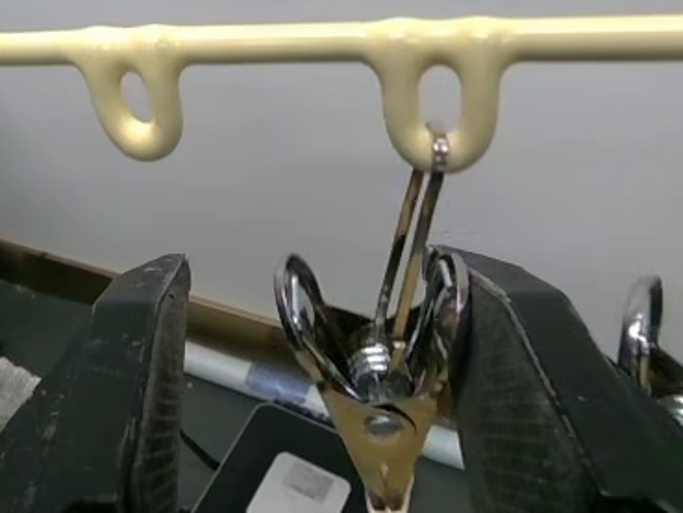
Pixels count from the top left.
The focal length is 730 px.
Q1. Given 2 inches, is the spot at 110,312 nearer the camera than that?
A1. No

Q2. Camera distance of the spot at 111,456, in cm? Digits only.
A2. 6.3

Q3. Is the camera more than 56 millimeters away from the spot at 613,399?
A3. Yes

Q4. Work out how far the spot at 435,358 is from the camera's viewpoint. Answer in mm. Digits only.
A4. 111

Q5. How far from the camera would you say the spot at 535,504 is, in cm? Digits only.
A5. 7.5

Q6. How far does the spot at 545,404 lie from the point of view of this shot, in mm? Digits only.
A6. 73

